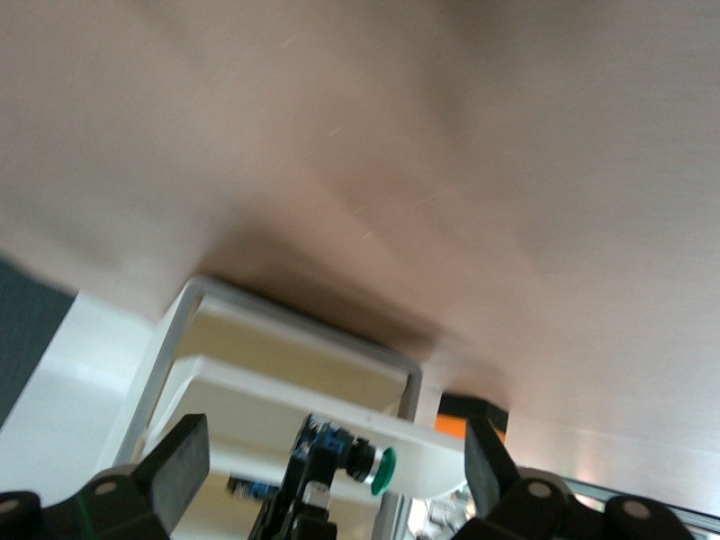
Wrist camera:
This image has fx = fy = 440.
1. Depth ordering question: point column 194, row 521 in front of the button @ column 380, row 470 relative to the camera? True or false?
false
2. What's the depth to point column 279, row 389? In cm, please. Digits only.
32.3
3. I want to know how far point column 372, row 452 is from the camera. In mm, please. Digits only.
312
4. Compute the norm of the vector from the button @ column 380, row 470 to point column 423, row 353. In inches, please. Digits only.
6.5
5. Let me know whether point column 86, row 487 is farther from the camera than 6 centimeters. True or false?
true
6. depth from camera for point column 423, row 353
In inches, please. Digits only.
18.2
